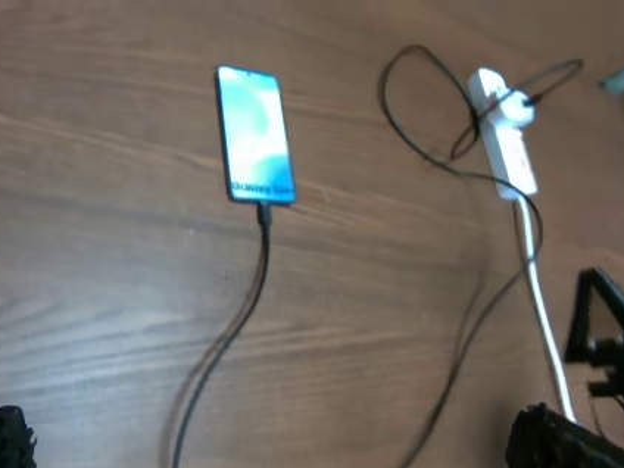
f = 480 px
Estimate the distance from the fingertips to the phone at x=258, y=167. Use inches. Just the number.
16.6
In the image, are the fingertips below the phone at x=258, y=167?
yes
